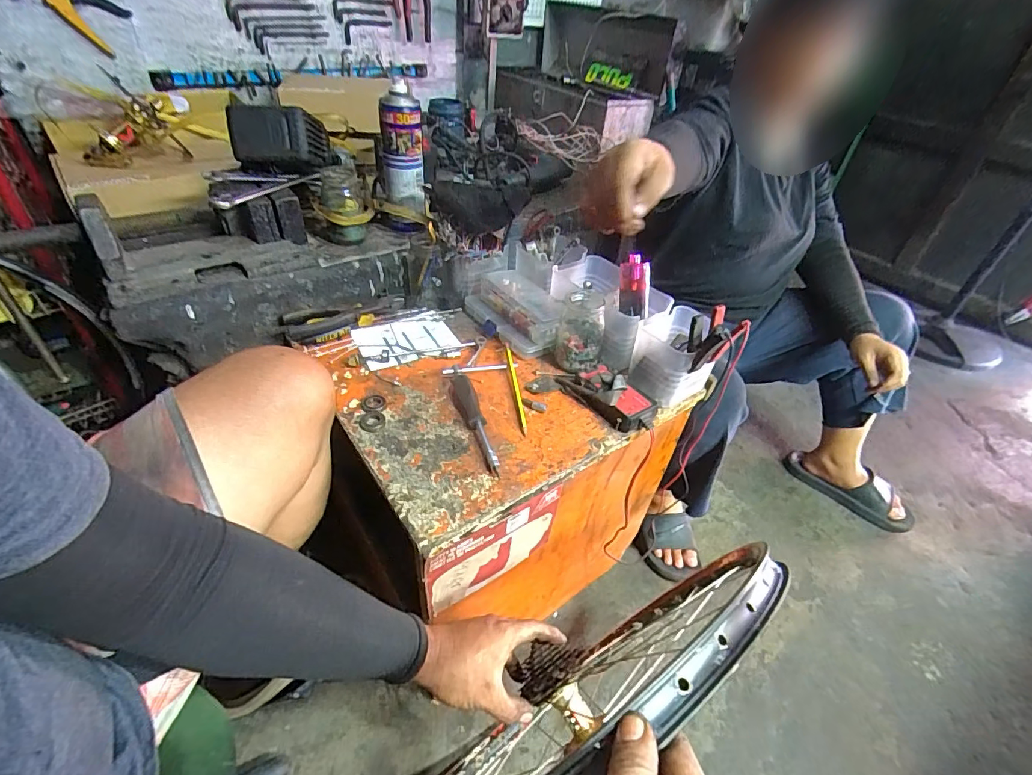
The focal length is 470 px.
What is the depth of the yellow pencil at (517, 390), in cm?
63.4
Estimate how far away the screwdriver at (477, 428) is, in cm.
57.9
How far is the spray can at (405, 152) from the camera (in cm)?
75.1
